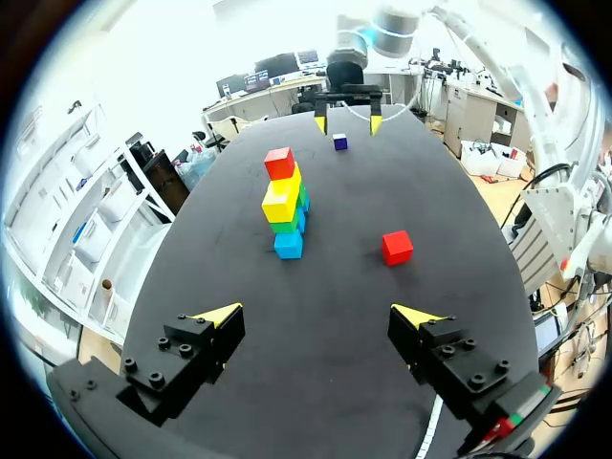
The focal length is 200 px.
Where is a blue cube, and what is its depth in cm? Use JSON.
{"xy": [288, 243], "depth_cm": 25.9}
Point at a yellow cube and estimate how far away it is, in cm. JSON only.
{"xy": [279, 203], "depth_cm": 22.1}
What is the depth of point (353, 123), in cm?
55.6
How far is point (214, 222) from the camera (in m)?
0.37
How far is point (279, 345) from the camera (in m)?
0.20
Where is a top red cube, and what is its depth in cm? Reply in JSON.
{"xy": [279, 162], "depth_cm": 23.0}
